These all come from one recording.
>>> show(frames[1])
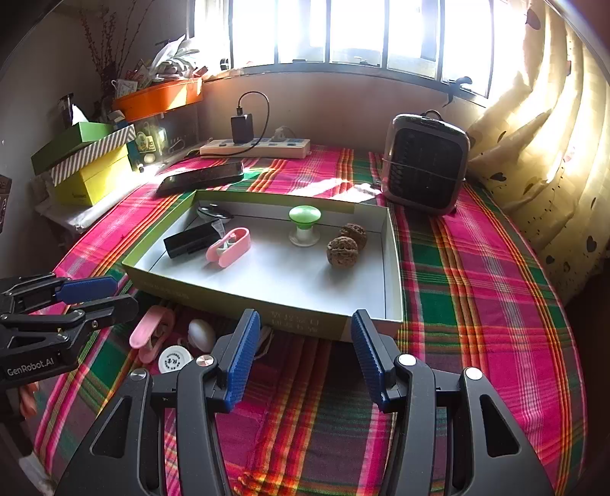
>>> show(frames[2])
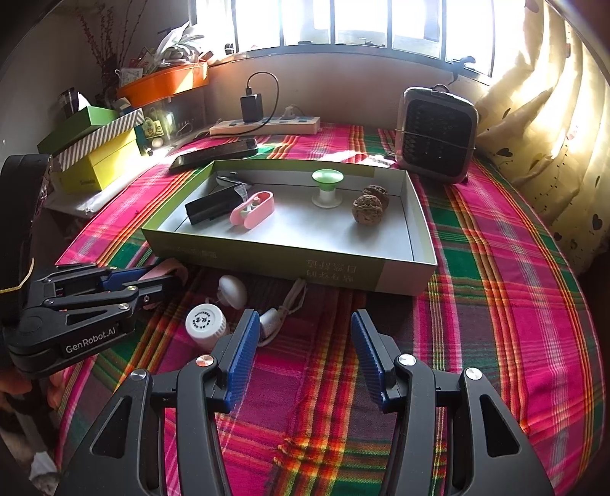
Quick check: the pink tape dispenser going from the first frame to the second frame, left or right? right
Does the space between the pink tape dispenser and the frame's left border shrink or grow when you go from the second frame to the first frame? shrink
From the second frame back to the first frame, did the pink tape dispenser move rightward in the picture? no
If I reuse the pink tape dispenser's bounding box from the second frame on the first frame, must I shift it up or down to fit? down
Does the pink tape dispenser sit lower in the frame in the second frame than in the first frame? no
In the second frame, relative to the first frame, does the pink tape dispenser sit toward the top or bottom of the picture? top
